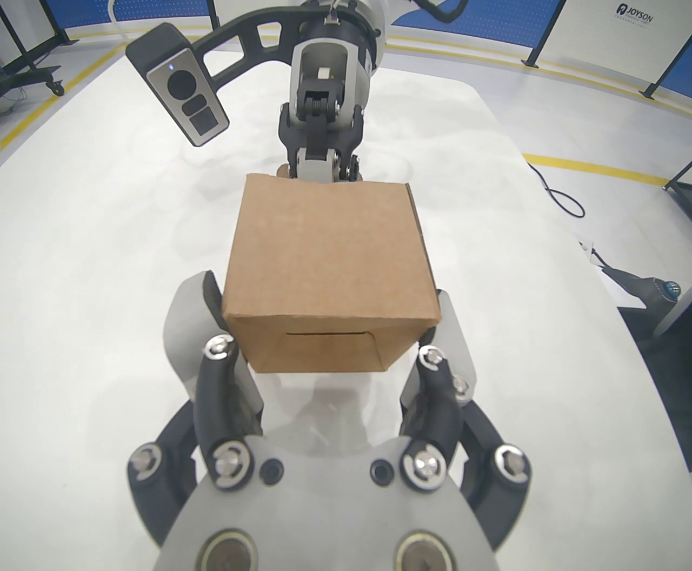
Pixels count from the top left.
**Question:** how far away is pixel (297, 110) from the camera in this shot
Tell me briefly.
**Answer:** The camera is separated from pixel (297, 110) by 130 millimeters.

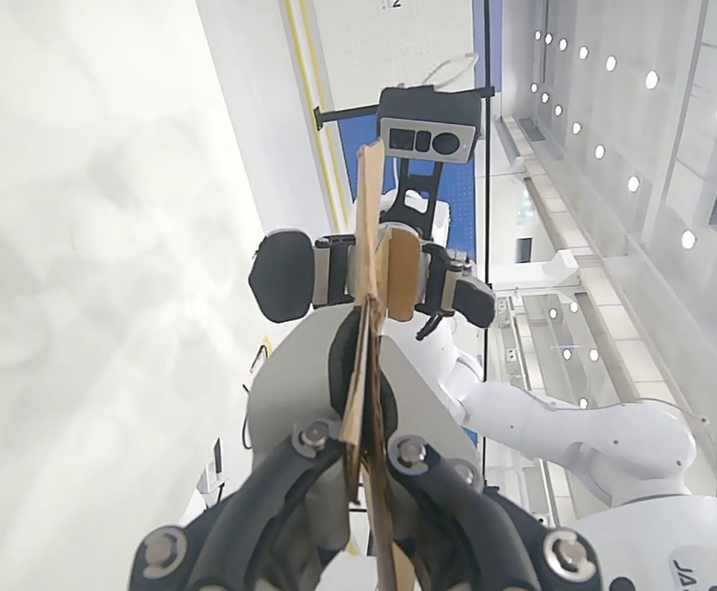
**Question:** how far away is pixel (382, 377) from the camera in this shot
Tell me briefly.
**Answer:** The camera is separated from pixel (382, 377) by 111 millimeters.

